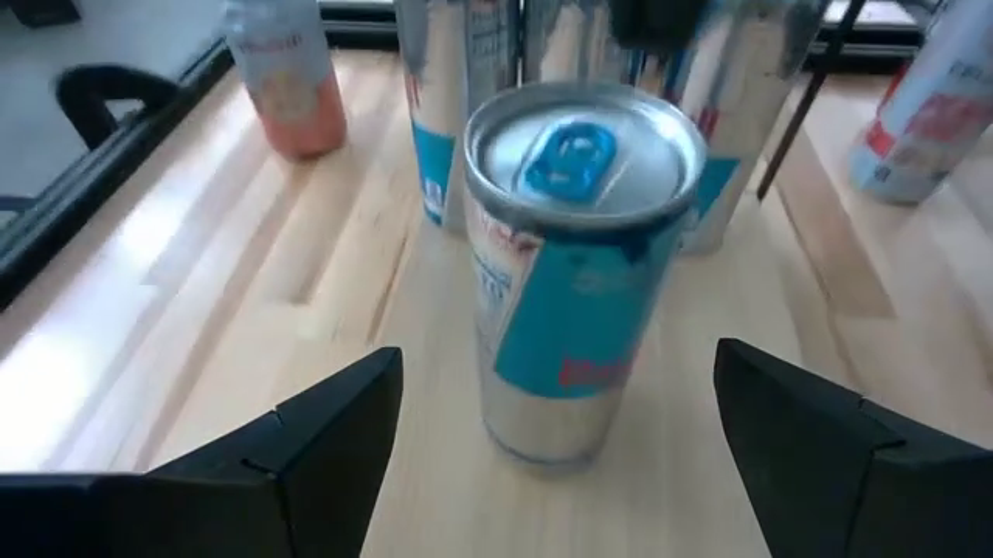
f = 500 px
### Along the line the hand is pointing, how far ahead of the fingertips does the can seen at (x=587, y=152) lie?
0.021 m more.

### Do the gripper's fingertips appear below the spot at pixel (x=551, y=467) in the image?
No.

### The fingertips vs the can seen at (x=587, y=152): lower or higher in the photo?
The fingertips are lower in the photo.

